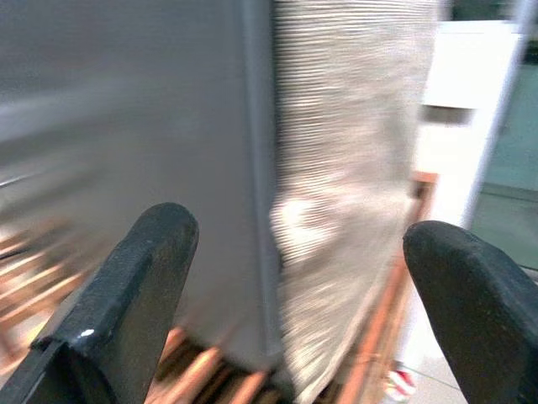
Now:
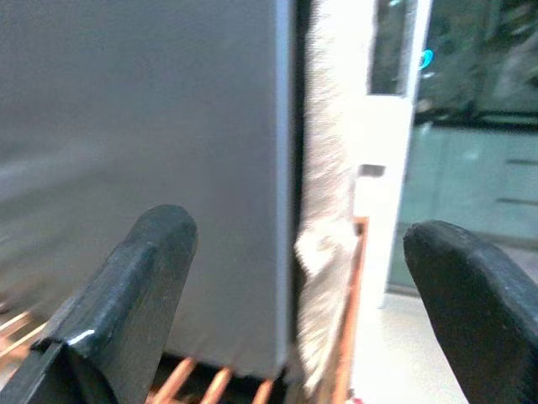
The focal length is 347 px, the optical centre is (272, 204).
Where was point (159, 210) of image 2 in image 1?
on the gripper
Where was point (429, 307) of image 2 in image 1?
on the gripper
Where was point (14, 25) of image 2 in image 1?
out of view
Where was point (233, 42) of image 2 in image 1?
out of view
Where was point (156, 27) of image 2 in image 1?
out of view
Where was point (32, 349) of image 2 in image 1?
on the gripper
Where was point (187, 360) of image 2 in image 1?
[183, 327]
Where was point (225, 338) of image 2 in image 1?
[219, 313]
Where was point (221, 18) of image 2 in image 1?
out of view
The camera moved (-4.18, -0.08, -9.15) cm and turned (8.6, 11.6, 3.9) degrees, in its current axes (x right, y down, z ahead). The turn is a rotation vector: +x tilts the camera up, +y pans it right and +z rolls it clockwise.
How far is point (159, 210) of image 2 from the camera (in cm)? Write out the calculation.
In image 1: it moves with the camera, so can't triangulate
Estimated depth: about 9.3 cm
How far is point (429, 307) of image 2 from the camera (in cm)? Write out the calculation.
In image 1: it moves with the camera, so can't triangulate
Estimated depth: about 8.9 cm
